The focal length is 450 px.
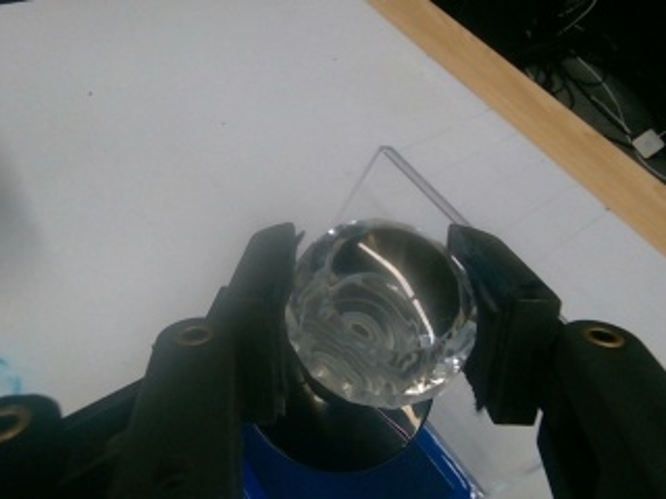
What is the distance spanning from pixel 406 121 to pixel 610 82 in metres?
1.741

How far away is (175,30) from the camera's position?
369mm

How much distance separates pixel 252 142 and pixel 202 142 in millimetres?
33

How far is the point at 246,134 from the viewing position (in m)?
0.316

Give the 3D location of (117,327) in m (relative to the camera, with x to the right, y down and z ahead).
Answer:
(-0.109, 0.039, 0.228)

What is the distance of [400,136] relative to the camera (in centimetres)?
33.9

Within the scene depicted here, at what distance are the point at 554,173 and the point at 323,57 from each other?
207mm

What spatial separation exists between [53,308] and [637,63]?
6.393 feet

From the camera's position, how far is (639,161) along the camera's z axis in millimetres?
1518

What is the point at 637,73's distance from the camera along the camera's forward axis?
5.217 feet

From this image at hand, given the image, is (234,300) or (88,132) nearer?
(234,300)

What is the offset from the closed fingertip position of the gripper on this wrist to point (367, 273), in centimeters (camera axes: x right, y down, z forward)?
(-0.2, -0.2, -2.4)

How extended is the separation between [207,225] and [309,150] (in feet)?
0.305

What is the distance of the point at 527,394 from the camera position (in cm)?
8.0

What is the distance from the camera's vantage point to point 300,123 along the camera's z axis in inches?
12.99

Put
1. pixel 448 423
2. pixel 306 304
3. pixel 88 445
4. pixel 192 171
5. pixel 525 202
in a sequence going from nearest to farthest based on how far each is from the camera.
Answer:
pixel 88 445
pixel 306 304
pixel 448 423
pixel 192 171
pixel 525 202

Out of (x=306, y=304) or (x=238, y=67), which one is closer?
(x=306, y=304)

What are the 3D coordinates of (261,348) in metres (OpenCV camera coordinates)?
(-0.012, 0.017, 0.077)

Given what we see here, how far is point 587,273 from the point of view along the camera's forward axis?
29.3 centimetres

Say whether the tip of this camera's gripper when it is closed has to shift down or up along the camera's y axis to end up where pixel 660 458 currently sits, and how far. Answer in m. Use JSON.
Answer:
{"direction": "down", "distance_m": 0.016}

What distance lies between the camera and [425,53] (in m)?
0.404

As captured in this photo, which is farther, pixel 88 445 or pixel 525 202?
pixel 525 202

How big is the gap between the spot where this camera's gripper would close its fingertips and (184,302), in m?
0.157

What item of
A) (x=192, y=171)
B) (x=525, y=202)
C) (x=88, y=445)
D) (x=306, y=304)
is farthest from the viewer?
(x=525, y=202)

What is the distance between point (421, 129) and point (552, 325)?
0.957 feet

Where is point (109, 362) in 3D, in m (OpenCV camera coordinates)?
(-0.108, 0.055, 0.218)

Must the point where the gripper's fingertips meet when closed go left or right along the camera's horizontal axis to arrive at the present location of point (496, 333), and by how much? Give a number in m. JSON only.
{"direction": "right", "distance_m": 0.019}
